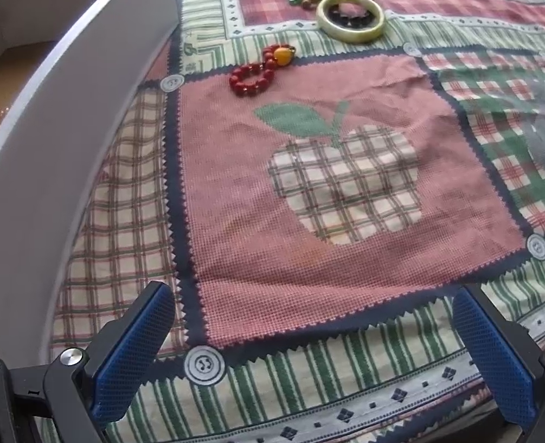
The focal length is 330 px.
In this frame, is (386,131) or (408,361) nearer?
(408,361)

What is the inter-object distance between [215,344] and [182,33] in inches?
11.93

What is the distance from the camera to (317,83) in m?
0.275

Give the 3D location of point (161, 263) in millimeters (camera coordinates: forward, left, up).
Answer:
(208, 72, -28)

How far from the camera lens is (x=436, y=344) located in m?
0.175

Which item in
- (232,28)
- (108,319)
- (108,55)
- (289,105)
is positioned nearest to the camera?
(108,319)

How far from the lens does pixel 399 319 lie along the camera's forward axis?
0.596 ft

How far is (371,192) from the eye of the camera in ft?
0.743

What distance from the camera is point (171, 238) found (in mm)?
215

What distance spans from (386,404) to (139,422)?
14.2 cm

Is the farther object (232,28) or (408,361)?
(232,28)

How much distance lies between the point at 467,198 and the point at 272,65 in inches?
7.88

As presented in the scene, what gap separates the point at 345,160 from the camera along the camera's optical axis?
0.788 feet

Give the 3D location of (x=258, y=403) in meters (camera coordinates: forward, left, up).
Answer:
(0.167, 0.010, -0.101)

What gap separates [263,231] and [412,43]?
26.7 cm

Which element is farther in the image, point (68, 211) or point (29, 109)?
point (68, 211)

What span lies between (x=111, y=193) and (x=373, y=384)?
0.215m

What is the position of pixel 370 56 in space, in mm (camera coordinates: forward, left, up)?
(292, -95, 163)

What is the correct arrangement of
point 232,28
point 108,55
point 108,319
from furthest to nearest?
point 232,28 → point 108,55 → point 108,319

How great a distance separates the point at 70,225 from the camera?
211 millimetres

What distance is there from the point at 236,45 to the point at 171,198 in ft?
0.577

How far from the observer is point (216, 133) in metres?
0.254

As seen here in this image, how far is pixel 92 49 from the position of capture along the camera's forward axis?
0.191 m
